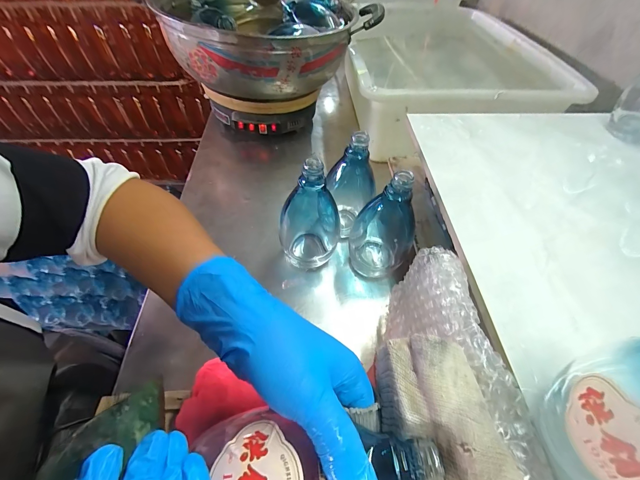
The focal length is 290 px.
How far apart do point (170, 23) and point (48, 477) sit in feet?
1.669

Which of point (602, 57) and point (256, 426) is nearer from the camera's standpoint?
point (256, 426)

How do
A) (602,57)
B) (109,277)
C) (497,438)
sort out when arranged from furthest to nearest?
(109,277) > (602,57) > (497,438)

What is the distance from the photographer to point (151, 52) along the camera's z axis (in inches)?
38.14

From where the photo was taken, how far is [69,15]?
91.0cm

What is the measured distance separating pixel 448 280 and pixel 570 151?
28.3 centimetres

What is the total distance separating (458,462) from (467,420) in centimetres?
2.1

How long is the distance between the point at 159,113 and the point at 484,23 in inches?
43.57

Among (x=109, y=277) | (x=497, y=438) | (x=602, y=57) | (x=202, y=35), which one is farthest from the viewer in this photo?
(x=109, y=277)

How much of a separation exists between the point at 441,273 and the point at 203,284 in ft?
0.576

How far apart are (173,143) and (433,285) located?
125.8 cm

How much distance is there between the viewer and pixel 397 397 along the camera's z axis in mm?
166

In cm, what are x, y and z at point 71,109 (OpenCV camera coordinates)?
(-98.4, -51.6, 113.8)

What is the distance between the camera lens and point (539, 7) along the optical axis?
700 mm

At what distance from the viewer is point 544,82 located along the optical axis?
54.4 centimetres

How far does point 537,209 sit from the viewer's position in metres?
0.281

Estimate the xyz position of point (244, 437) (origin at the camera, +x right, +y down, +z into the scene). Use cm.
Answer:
(-4.1, 10.7, 15.6)

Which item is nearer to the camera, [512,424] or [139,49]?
[512,424]

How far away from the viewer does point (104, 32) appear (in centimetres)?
93.4

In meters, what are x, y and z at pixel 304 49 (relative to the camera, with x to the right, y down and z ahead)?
(-0.022, -0.277, 0.419)

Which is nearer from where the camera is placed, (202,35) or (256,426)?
(256,426)

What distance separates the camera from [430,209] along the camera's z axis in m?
0.376

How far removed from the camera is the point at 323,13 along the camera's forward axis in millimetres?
528
